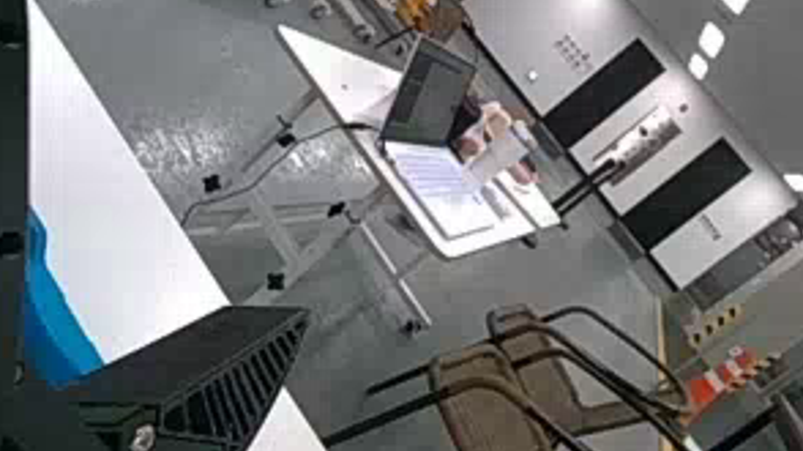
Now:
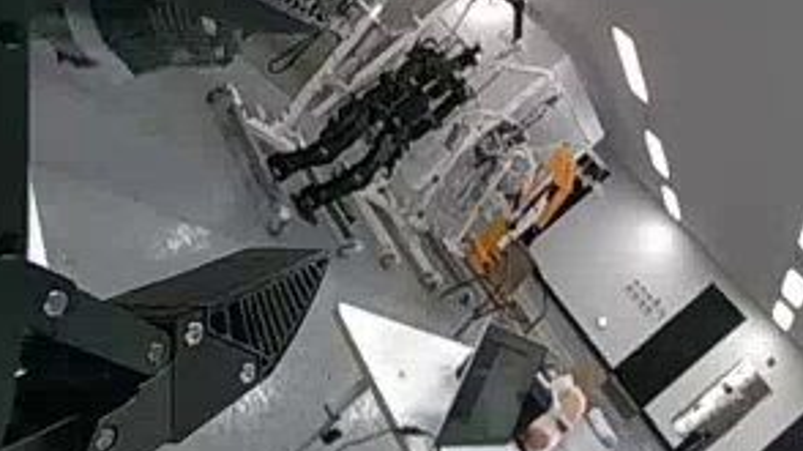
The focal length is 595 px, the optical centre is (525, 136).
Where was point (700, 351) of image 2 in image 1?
[622, 99]
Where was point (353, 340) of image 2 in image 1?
[296, 55]
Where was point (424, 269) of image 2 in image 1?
[356, 21]
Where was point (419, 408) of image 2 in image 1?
[363, 112]
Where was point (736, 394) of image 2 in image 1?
[649, 136]
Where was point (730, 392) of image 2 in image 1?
[645, 134]
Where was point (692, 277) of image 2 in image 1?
[619, 33]
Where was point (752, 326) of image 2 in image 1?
[670, 76]
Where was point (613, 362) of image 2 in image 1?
[541, 111]
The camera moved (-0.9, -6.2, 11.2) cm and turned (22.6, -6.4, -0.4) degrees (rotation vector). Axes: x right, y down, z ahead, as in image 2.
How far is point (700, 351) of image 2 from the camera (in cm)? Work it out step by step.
In image 1: (622, 99)
Lens distortion: small
Corrected for the turn = (622, 99) rotated by (-22.6, 6.4, 0.4) degrees = (700, 345)
Shift in y = 345 − 351 = -6 px, too small to triangulate
Estimated depth ≈ 848.8 cm
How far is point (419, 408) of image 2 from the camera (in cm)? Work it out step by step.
In image 1: (363, 112)
Lens distortion: small
Corrected for the turn = (363, 112) rotated by (-22.6, 6.4, 0.4) degrees = (425, 353)
Shift in y = 353 − 408 = -55 px
Pixels from centre = 353 − 136 = 217 px
Depth = (focal length × move down − pixels from centre × move ahead) ÷ shift = (595 × (-6.2) − 217 × 11.2) ÷ (-55) = (-3689 − 2430.4) ÷ (-55) = -6119.4 ÷ (-55) = 111.3 cm
